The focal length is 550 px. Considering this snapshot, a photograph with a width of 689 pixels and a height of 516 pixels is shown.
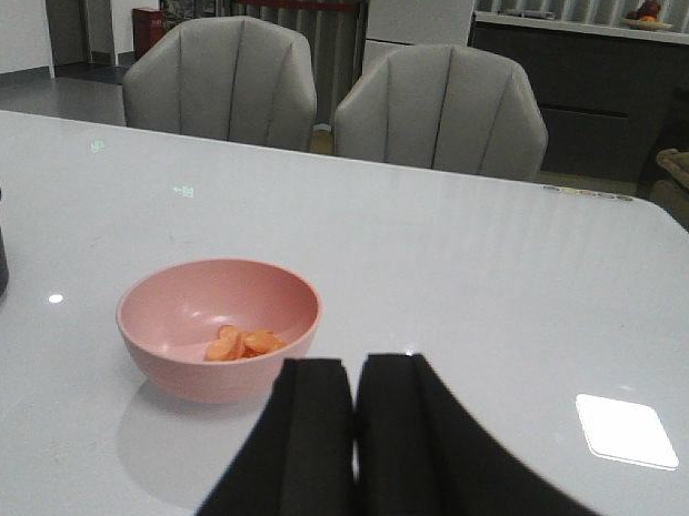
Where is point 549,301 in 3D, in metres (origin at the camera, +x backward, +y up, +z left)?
(-0.547, -0.043, -0.203)

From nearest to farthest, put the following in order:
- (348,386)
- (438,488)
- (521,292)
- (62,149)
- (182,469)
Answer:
(438,488) < (348,386) < (182,469) < (521,292) < (62,149)

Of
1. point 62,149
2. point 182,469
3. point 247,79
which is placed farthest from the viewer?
point 247,79

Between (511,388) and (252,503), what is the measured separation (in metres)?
0.379

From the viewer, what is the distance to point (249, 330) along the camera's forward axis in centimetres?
42.5

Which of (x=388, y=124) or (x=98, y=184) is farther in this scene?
(x=388, y=124)

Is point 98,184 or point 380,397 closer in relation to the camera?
point 380,397

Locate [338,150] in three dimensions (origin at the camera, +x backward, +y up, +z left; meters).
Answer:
(-1.252, 0.248, 0.014)

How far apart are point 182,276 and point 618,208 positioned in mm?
666

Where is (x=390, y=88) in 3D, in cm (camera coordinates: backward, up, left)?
(-128.0, 39.9, -10.8)

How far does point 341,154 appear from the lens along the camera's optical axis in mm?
1255

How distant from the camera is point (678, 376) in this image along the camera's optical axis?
1.495ft

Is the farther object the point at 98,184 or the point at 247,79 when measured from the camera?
the point at 247,79

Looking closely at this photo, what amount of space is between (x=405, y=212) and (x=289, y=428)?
2.123 feet

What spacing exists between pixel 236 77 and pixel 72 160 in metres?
0.694

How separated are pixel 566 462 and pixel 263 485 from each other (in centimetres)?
33.7

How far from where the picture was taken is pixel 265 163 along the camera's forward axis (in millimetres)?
849

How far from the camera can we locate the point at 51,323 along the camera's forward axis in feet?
1.422

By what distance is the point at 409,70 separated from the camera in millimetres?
1282

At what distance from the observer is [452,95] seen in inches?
50.63

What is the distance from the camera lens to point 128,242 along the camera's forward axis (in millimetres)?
571

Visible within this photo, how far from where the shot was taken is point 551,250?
2.160ft

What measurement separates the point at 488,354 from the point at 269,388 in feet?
0.614
